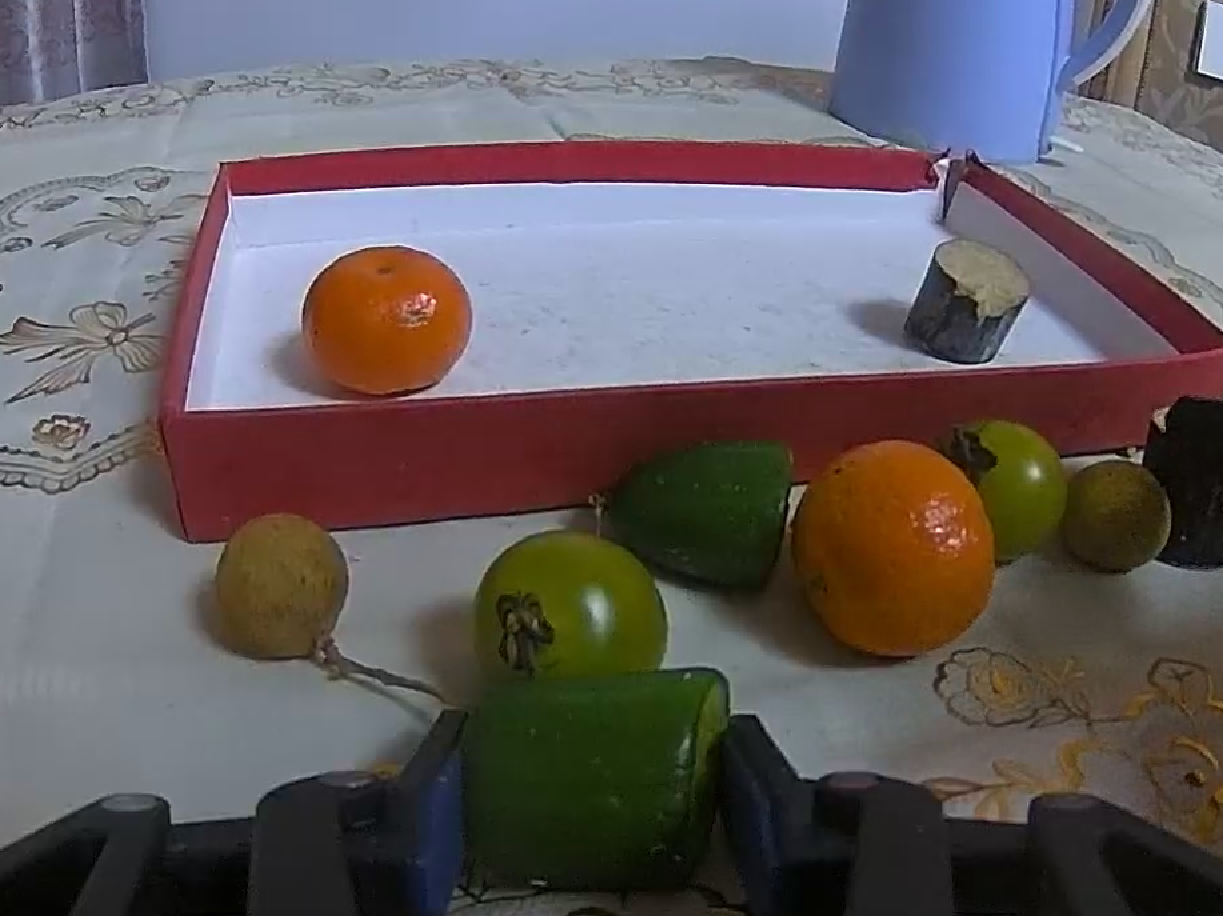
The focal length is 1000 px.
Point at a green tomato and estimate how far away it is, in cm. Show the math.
Position in the image: (562, 604)
Edge pixels: (474, 607), (660, 600)
Size in the image = √((660 − 474)² + (607 − 600)²) = 186 px
True size ≈ 3.3 cm
Distance from the camera = focal length × true size ÷ size in the image = 1000 × 3.3 ÷ 186 = 17.7 cm
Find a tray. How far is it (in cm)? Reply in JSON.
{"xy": [658, 298], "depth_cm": 33.4}
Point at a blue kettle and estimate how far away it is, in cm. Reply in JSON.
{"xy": [962, 51], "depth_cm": 54.2}
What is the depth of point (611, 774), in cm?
12.9
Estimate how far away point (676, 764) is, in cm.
12.9
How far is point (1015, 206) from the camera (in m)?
0.385
